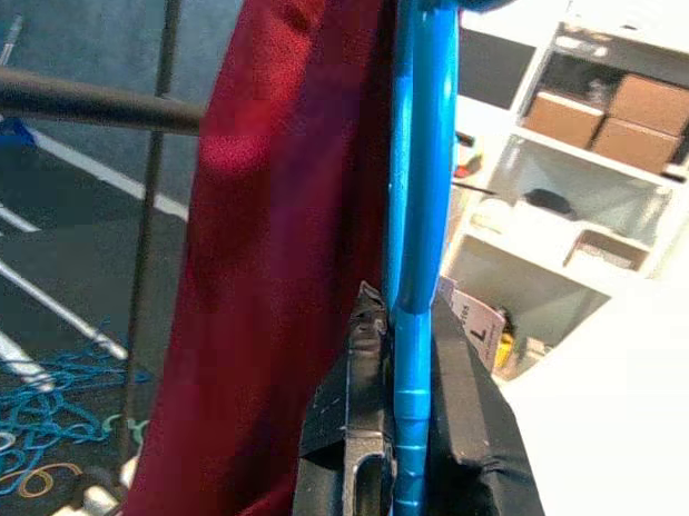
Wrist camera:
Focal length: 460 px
The camera is separated from the surface at <90, 408> by 107.9 centimeters.
The camera sees the surface at <120, 488> at a depth of 83.5 centimeters.
The distance from the camera to the blue bar at pixel <414, 283> is 6.7 centimeters.
In terms of distance to the camera, between the surface at <35, 373> and the surface at <583, 254> the larger belongs to the surface at <583, 254>.
Between the surface at <419, 224> and the surface at <377, 323>, the more distant from the lens is the surface at <377, 323>.
Along the camera's viewing axis, the surface at <443, 447> is 6.3 centimeters out.
